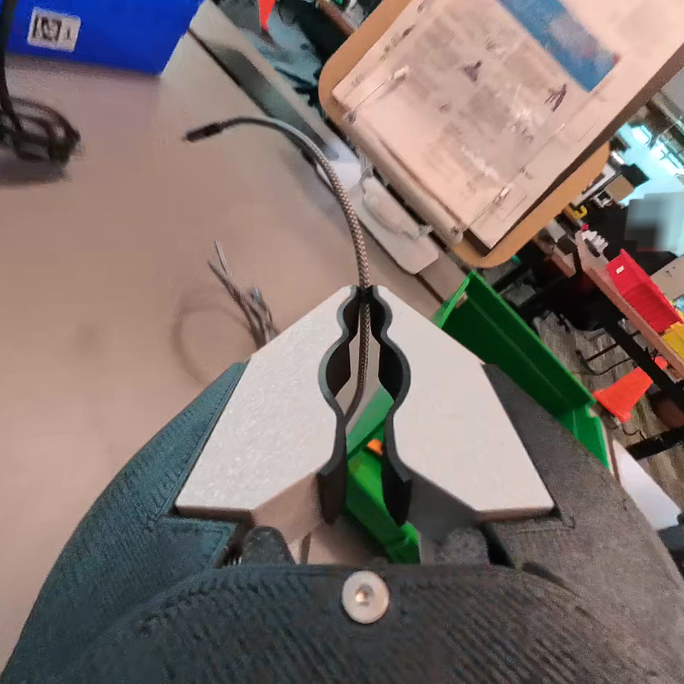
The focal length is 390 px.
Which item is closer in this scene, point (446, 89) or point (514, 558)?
point (514, 558)

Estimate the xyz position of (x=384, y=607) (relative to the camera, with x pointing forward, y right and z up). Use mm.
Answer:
(51, 6, -33)

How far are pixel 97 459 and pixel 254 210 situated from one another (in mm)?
296

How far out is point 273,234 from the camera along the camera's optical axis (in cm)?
42.7

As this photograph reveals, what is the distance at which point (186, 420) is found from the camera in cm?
8.2

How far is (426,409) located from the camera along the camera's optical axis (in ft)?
0.268

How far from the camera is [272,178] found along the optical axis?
0.491 metres

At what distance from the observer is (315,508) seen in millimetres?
74

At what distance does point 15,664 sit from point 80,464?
18.9 centimetres

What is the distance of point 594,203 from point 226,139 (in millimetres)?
4205

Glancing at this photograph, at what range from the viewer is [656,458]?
3.187 metres

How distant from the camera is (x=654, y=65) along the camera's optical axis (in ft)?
1.472

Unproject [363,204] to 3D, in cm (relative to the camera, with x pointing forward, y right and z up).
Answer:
(61.2, 3.6, 22.2)

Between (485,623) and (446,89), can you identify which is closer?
(485,623)

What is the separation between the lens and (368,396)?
0.371 meters

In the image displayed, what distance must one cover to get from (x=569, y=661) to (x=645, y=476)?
88.4cm

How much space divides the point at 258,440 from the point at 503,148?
52.6 cm

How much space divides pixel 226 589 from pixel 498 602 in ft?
0.113

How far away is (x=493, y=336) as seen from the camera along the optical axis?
1.513 feet

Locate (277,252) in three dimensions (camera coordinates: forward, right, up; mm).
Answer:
(413, -66, 96)
